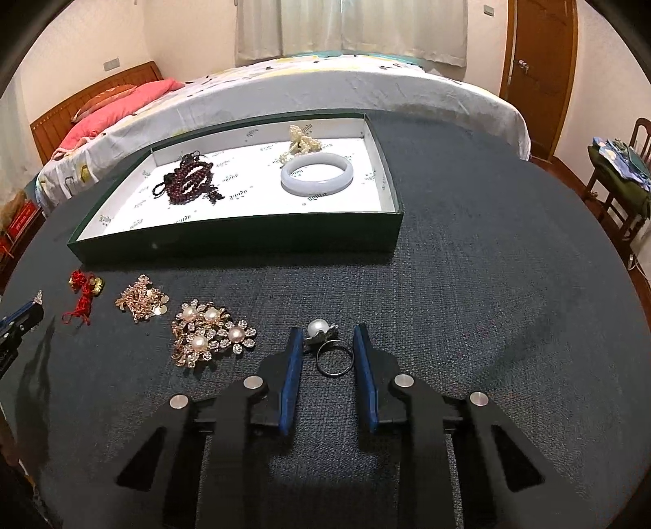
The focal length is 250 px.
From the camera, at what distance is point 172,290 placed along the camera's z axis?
15.5cm

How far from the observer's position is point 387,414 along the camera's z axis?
0.066m

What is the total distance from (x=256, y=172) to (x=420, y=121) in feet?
1.132

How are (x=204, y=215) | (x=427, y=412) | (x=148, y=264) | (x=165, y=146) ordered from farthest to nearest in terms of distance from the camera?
(x=165, y=146), (x=204, y=215), (x=148, y=264), (x=427, y=412)

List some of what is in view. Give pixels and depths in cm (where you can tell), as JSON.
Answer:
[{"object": "pearl flower brooch", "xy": [209, 332], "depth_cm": 12.4}, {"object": "pearl ring", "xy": [327, 346]}, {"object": "green tray", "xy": [236, 241], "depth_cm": 15.8}, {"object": "chair", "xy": [620, 183]}, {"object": "white bangle", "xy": [316, 178]}, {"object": "dark red bead bracelet", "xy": [191, 179]}]

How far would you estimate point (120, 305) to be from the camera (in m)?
0.144

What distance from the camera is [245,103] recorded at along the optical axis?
43.7 centimetres

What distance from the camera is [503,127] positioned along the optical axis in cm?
39.0

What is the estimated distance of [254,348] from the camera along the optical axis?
128 millimetres

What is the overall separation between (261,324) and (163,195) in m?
0.226

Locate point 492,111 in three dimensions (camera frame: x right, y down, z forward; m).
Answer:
(0.360, -0.355, 0.375)

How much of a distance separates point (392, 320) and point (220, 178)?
0.232 meters

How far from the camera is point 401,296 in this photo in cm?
14.5

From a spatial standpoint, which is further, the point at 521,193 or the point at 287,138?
the point at 287,138

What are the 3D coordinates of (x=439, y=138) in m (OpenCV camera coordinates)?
(0.176, -0.215, 0.329)

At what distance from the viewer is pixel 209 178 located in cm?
24.2

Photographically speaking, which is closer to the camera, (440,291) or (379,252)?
(440,291)

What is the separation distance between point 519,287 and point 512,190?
0.527 feet
